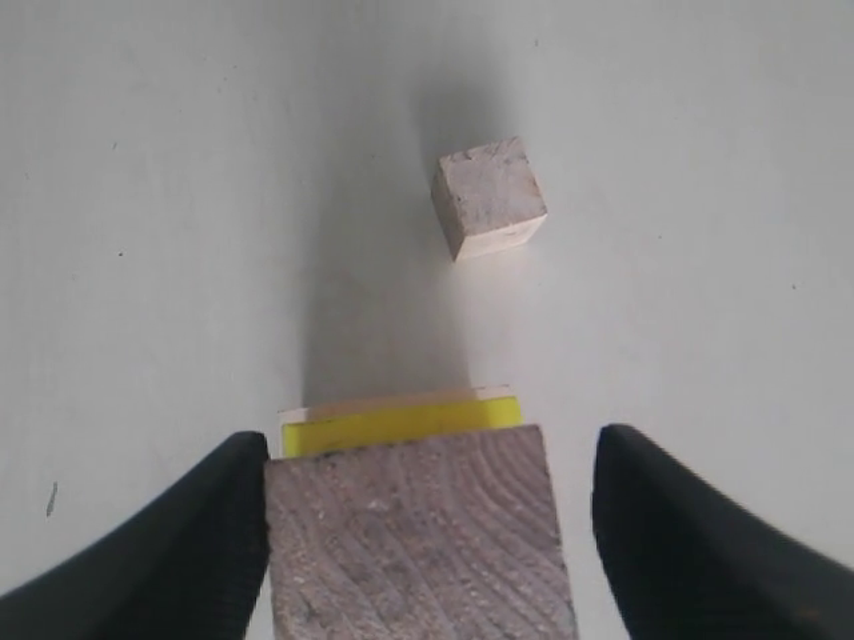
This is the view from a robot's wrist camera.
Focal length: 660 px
how far is the tiny cube at 487,199 off the gripper centerline, left or right (inches)? Answer: 1.1 inches right, more or less.
How far is the tiny cube at 487,199 beyond where the jaws currently end, along the gripper axis (inches)? Answer: Roughly 7.2 inches.
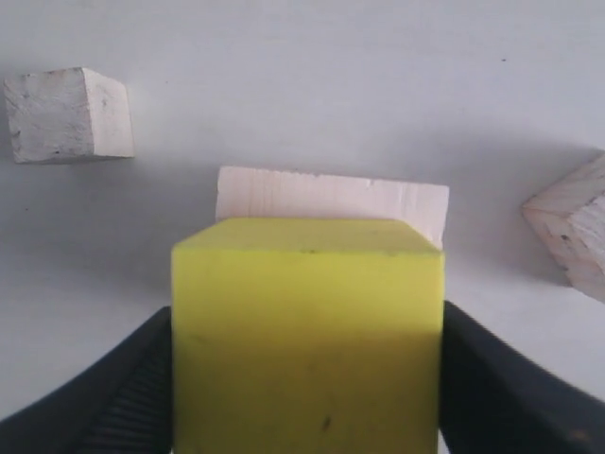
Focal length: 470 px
how far is the medium pale wood cube at 250,193 off the gripper centerline, left or right (inches)? Answer: 0.7 inches left, more or less.
How far is the large pale wood cube at 68,113 beyond where the jaws currently end, along the gripper axis (inches)? Answer: Roughly 4.3 inches.
